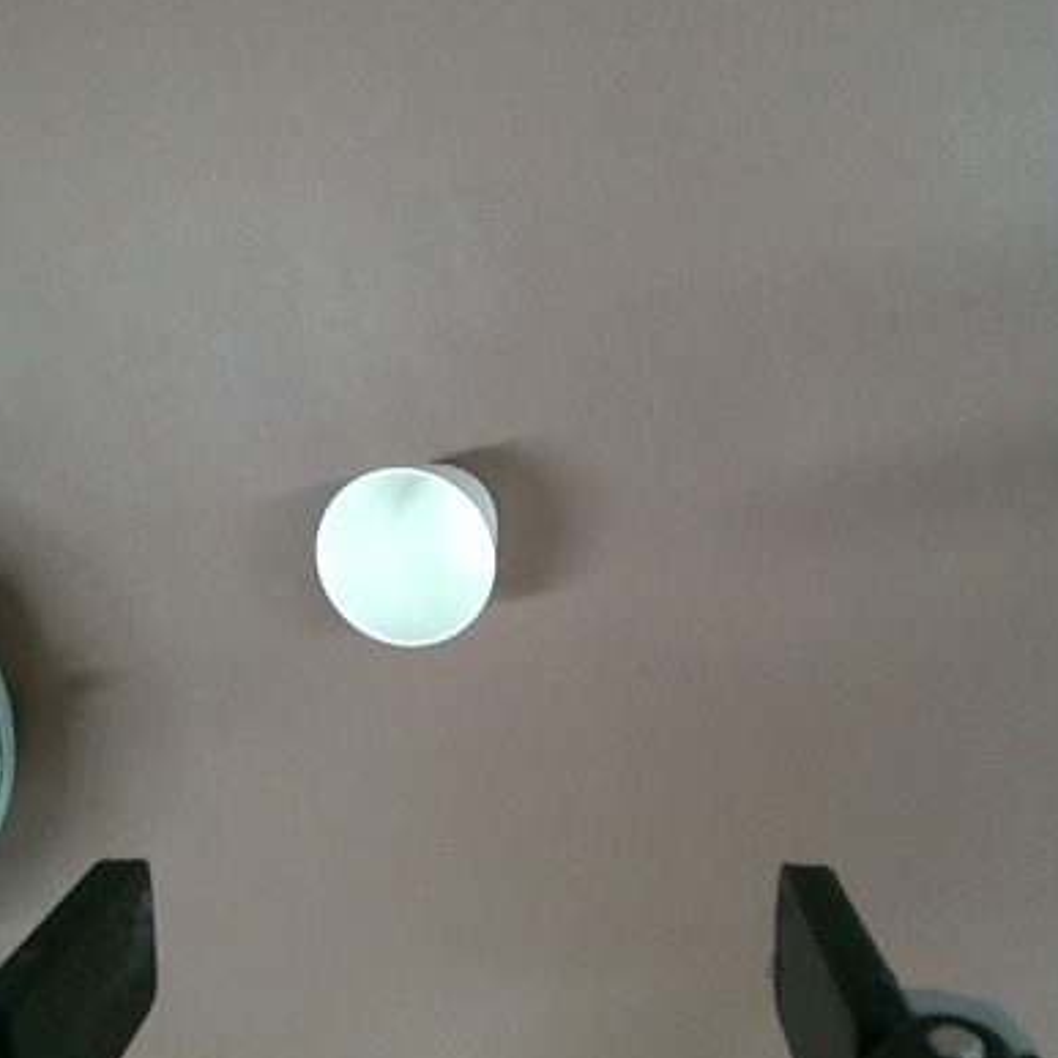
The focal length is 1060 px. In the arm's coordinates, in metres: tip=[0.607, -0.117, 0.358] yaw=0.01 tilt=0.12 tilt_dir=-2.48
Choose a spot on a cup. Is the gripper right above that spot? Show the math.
Cup: pixel (408, 534)
Spot straight below the gripper: (583, 526)
Error right in the picture ≈ -0.070 m
Error up in the picture ≈ 0.010 m
Picture right, in the arm's axes = (cos(yaw), sin(yaw)) = (cos(0.01), sin(0.01)) = (1.000, 0.010)
Picture up, in the arm's axes = (-sin(yaw), cos(yaw)) = (-0.010, 1.000)
Move = error right × picture right + error up × picture up = -0.070 × (1.000, 0.010) + 0.010 × (-0.010, 1.000) = (-0.070, 0.009) m
New position = tip + move = (0.607, -0.117) + (-0.070, 0.009) = (0.537, -0.108) m
Distance to move = √((-0.070)² + 0.009²) = 0.071 m
Lined up (within 0.02 m)? 0.071 ≥ 0.02, so no
